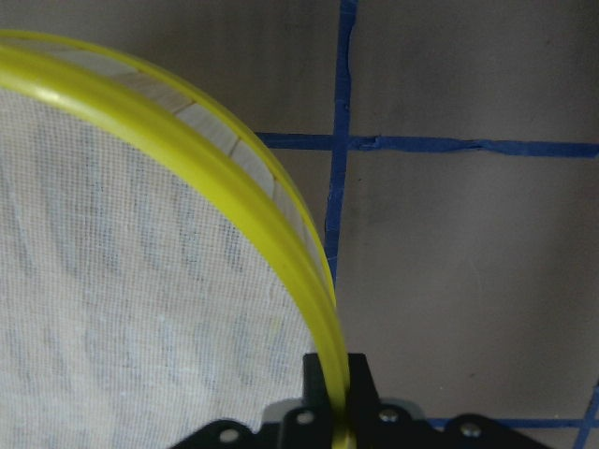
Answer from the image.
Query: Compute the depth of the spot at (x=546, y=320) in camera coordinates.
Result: 0.335 m
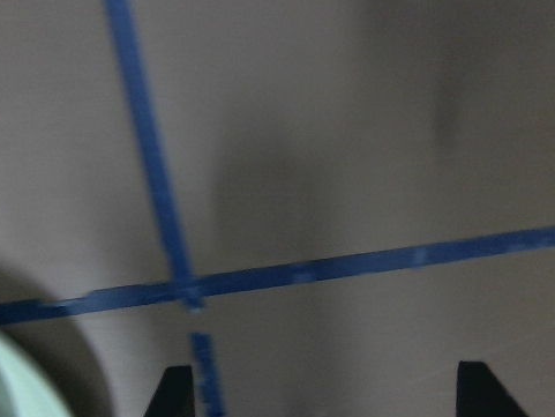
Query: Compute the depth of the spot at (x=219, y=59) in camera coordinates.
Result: 0.215 m
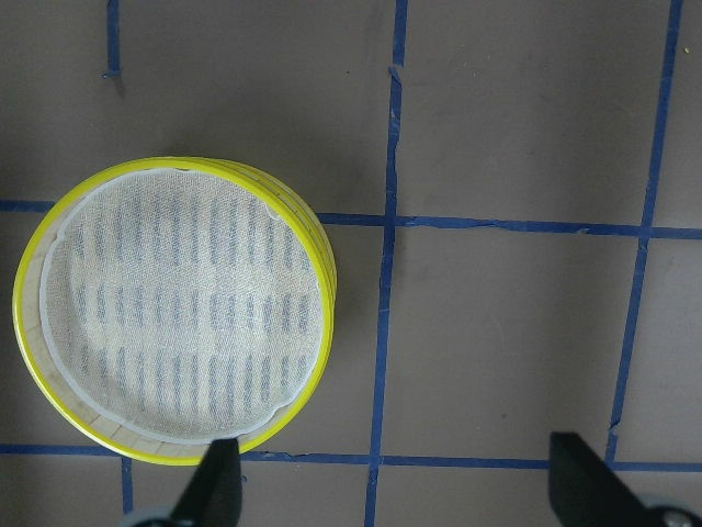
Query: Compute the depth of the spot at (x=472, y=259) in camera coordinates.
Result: 0.468 m
